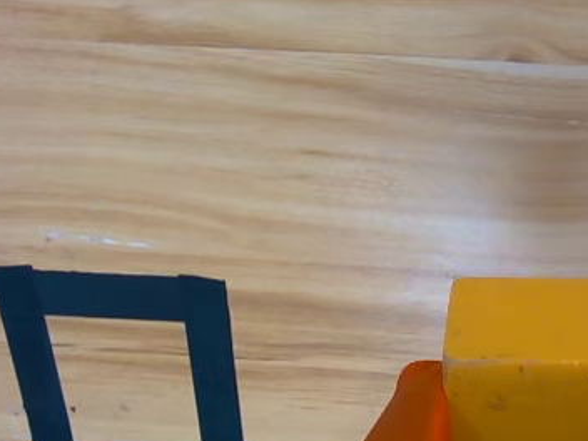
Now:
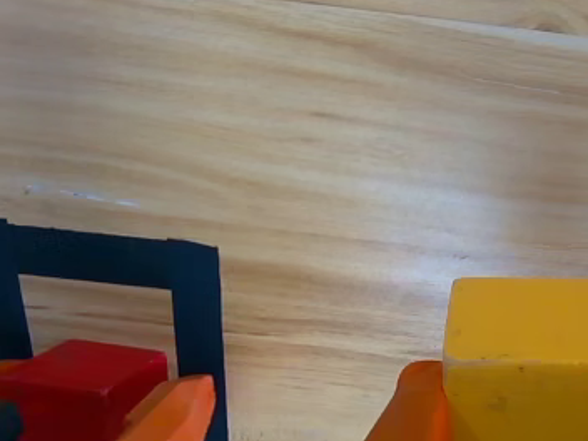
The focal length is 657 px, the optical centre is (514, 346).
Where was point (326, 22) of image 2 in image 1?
[312, 67]
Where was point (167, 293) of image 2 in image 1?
[181, 325]
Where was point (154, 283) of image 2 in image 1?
[169, 316]
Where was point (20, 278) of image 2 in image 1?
[47, 318]
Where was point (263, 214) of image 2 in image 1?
[265, 248]
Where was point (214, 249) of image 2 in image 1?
[222, 283]
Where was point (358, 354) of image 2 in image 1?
[361, 374]
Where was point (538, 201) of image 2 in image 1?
[521, 220]
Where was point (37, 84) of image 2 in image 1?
[53, 141]
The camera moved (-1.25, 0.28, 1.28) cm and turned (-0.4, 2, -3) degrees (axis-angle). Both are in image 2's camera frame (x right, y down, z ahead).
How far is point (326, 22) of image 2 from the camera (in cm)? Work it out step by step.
In image 1: (312, 67)
Lens distortion: small
With the camera's turn undone = (312, 67) rotated by (0.4, -2, 3) degrees = (301, 47)
Disparity in x = 301 - 326 = -25 px
Pixels from centre = 301 - 514 = -213 px
Depth = (focal length * move right - pixels from centre * move ahead) / disparity = (657 * (-1.25) - (-213) * 1.28) / (-25) = (-821.25 - (-272.64)) / (-25) = -548.61 / (-25) = 21.9 cm
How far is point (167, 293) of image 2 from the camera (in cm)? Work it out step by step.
In image 1: (181, 325)
Lens distortion: small
With the camera's turn undone = (181, 325) rotated by (0.4, -2, 3) degrees = (153, 302)
Disparity in x = 153 - 167 = -14 px
Pixels from centre = 153 - 514 = -361 px
Depth = (focal length * move right - pixels from centre * move ahead) / disparity = (657 * (-1.25) - (-361) * 1.28) / (-14) = (-821.25 - (-462.08)) / (-14) = -359.17 / (-14) = 25.7 cm
